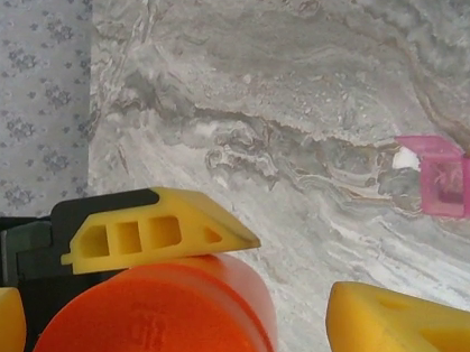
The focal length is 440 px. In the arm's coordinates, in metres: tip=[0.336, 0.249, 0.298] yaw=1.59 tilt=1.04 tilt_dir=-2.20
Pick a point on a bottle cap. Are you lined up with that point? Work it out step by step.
Bottle cap: at (153, 342)
Where the gripper would land if lowered straight down: (175, 306)
Offset right in the picture ≈ 0.008 m (as if seen from straight overhead; perspective puts the point's pixel left of the landing spot)
Offset up in the picture ≈ -0.003 m
Picture right, in the arm's axes = (cos(yaw), sin(yaw)) = (cos(1.59), sin(1.59)) = (-0.019, 1.000)
Picture up, in the arm's axes = (-sin(yaw), cos(yaw)) = (-1.000, -0.019)
Move = offset right × picture right + offset up × picture up = 0.008 × (-0.019, 1.000) + (-0.003) × (-1.000, -0.019) = (0.003, 0.008) m
New position = tip + move = (0.336, 0.249) + (0.003, 0.008) = (0.339, 0.257) m
Length of the move = √(0.003² + 0.008²) = 0.009 m
Lined up (within 0.02 m)? 0.009 < 0.02, so yes
